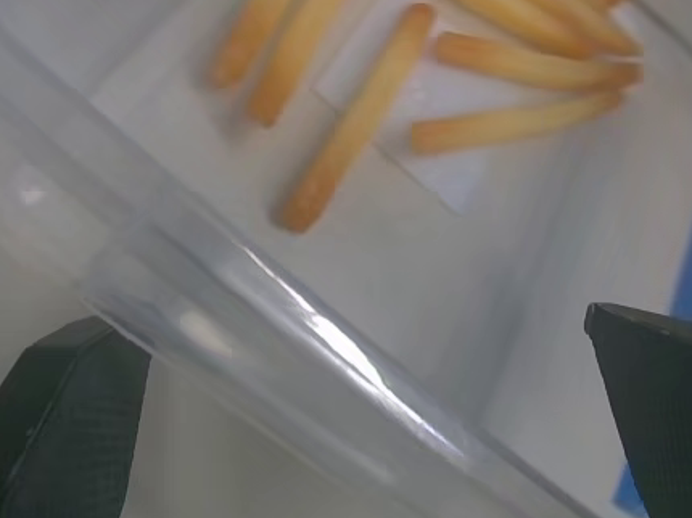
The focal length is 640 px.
| the spot at (676, 364) depth (from camera) (cm) | 7.9 |
| the spot at (214, 118) depth (from camera) (cm) | 13.0 |
| the spot at (15, 396) depth (from camera) (cm) | 6.6 |
| the spot at (625, 86) depth (from camera) (cm) | 18.8 |
| the spot at (403, 42) depth (from camera) (cm) | 15.5 |
